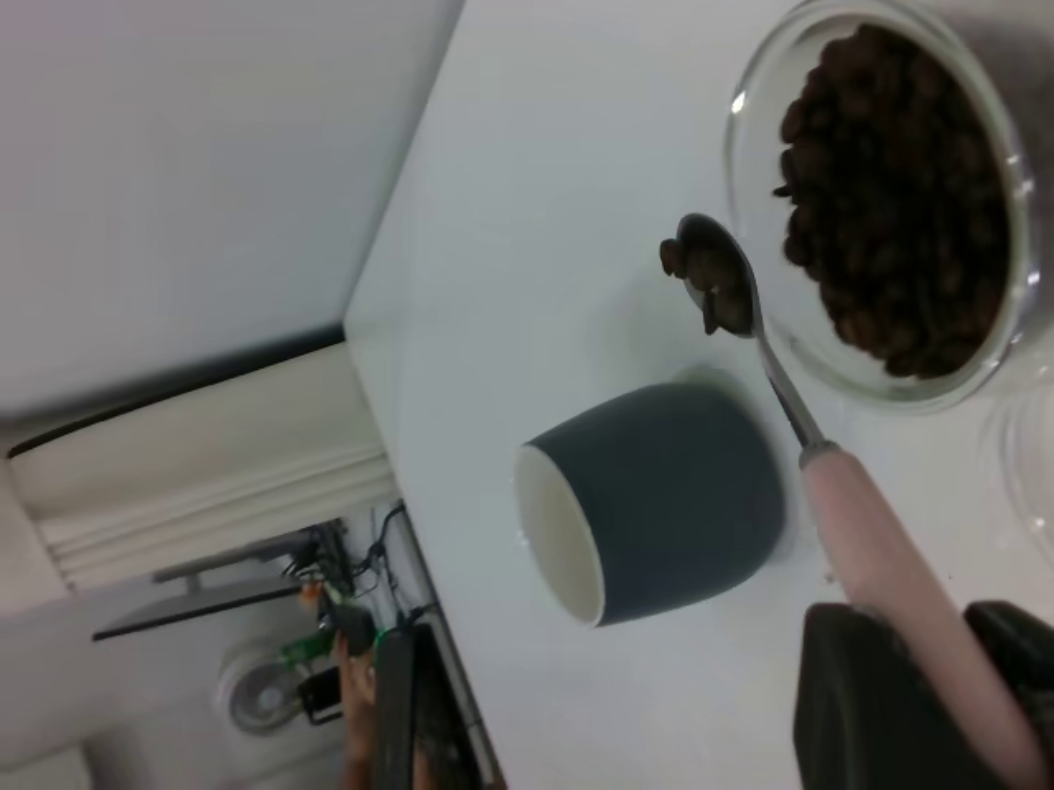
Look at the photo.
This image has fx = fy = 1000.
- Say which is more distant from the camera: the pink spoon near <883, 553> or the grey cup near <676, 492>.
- the grey cup
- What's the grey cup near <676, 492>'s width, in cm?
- 11.0cm
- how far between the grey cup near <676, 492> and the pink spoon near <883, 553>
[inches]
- 10.1in
